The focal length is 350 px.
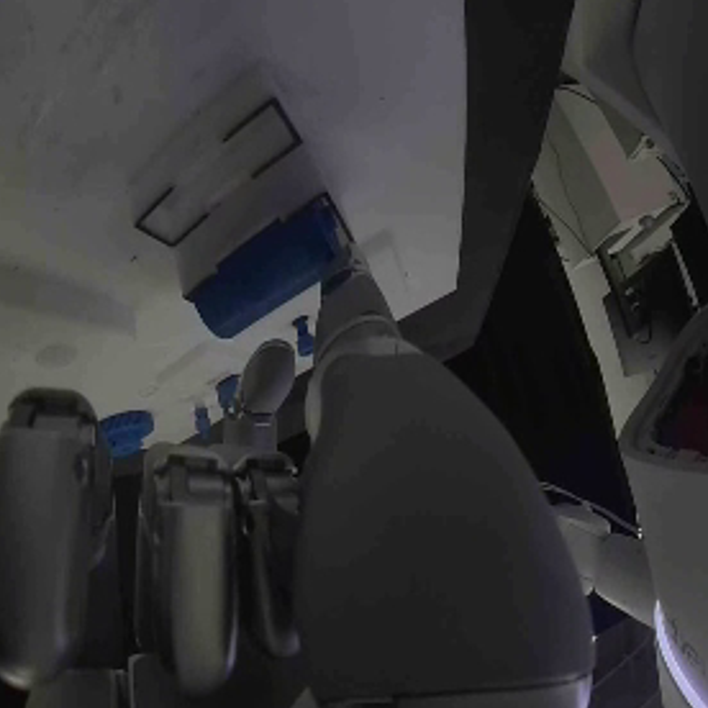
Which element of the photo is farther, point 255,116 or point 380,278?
point 380,278

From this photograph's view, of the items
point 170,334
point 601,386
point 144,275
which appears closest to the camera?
point 144,275

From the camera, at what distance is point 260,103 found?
9.5 cm

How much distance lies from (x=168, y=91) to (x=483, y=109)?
0.434 ft

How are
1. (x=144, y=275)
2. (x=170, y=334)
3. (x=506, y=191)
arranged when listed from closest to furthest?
(x=144, y=275), (x=170, y=334), (x=506, y=191)

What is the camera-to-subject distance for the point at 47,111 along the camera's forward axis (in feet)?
0.20

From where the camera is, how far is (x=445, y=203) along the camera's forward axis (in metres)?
0.20

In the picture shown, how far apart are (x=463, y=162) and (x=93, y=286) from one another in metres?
0.19

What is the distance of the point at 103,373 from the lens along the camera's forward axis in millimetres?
181

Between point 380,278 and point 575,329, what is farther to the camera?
point 575,329

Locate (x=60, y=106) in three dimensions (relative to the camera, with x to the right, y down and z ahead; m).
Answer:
(-0.074, -0.057, 0.063)

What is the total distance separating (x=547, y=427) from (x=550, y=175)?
0.85m

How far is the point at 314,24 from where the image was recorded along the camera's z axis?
8.5 cm

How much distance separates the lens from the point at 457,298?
39.2 centimetres

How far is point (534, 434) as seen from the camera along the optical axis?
1216 mm

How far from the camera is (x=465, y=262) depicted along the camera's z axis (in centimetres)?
30.3

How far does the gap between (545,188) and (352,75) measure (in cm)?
163.4

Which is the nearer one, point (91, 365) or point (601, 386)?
point (91, 365)

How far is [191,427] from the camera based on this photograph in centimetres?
36.7

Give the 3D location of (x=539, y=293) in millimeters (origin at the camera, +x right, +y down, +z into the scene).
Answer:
(761, -211, 1324)

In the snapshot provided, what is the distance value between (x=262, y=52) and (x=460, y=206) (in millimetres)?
157

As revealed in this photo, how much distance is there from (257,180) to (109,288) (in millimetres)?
81

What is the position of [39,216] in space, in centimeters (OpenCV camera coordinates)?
(-10.1, -4.1, 8.1)
